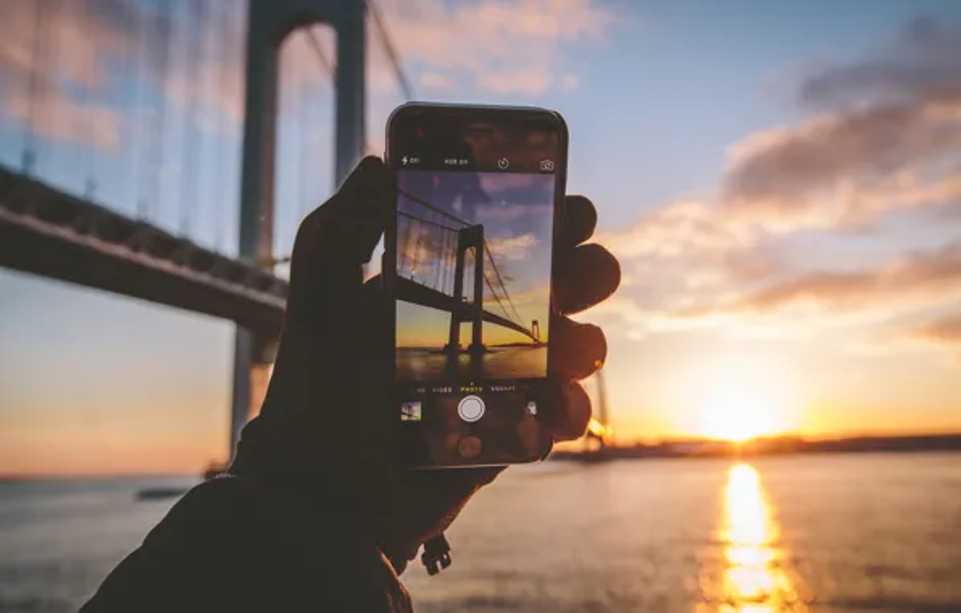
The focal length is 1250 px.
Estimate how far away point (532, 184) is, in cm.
49.7
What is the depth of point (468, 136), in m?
0.496
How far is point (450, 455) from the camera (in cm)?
45.0
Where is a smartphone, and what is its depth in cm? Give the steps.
Pixel: (473, 278)
Endpoints: (466, 465), (479, 107)
Size in the image = √((479 - 466)² + (465 - 107)²) = 358 px
True size ≈ 13.7 cm
Depth = focal length × true size / size in the image = 1250 × 13.7 / 358 = 47.8 cm
